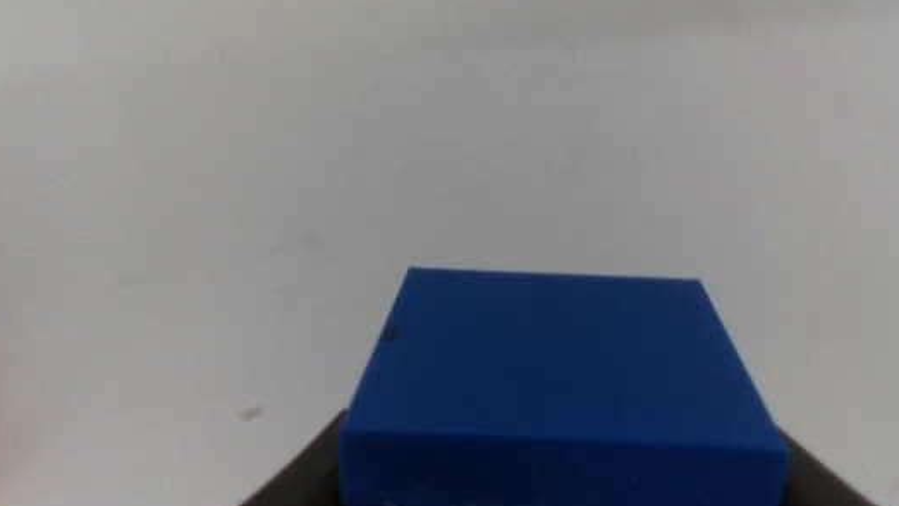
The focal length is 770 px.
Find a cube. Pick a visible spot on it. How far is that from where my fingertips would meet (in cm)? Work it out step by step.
Where the fingertips would meet: pixel (540, 477), depth ≈ 11.9 cm
Cube: pixel (559, 417), depth ≈ 9.8 cm
Forward = object depth − fingertip depth = 9.8 − 11.9 = -2.1 cm
Right of the fingertips ≈ 0.1 cm
Down from the fingertips ≈ -1.3 cm
Straight-line distance = √(forward² + right² + down²) = √((-2.1)² + 0.1² + (-1.3)²) = 2.5 cm
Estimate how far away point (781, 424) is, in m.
0.244
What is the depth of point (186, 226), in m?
0.235
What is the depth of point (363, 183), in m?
0.232
